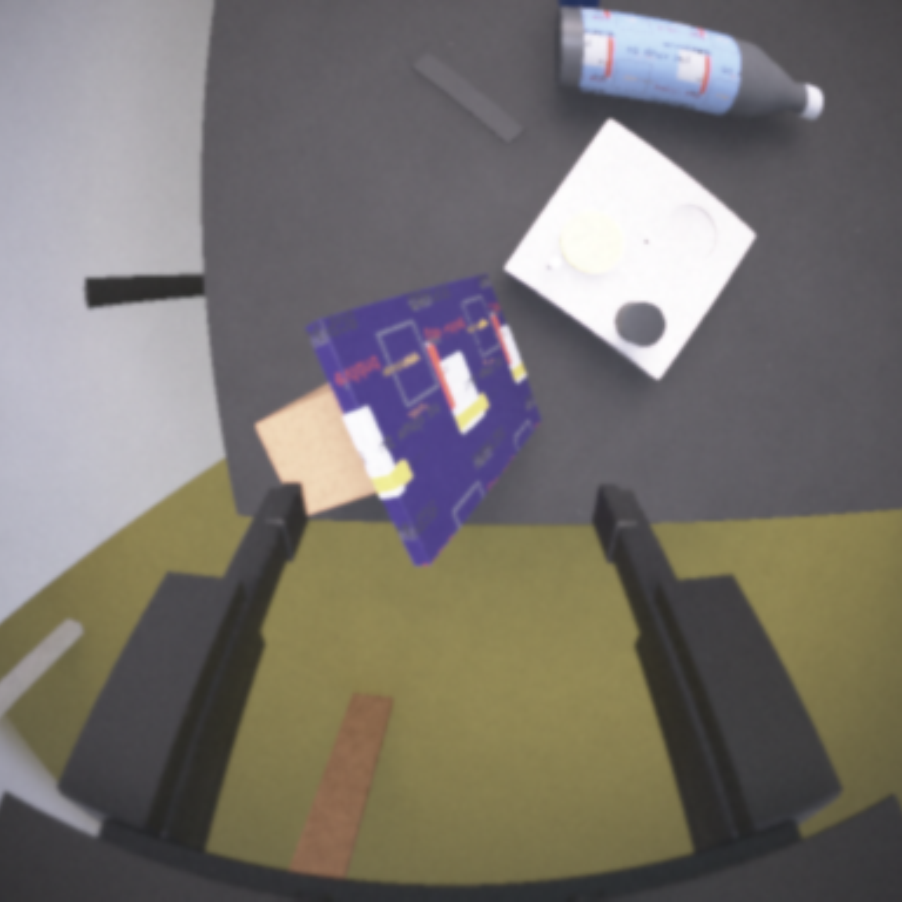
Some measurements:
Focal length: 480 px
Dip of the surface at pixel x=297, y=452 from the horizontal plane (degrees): 0
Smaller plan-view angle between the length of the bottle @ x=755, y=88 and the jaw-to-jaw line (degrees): 1
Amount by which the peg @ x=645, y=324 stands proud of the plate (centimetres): 2.7
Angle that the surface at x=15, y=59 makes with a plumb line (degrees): 0
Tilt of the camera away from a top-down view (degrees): 20
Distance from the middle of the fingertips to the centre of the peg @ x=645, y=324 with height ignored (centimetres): 12.1
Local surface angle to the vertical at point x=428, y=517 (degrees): 21
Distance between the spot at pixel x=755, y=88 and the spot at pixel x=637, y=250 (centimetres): 16.6
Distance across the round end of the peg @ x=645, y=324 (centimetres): 3.2
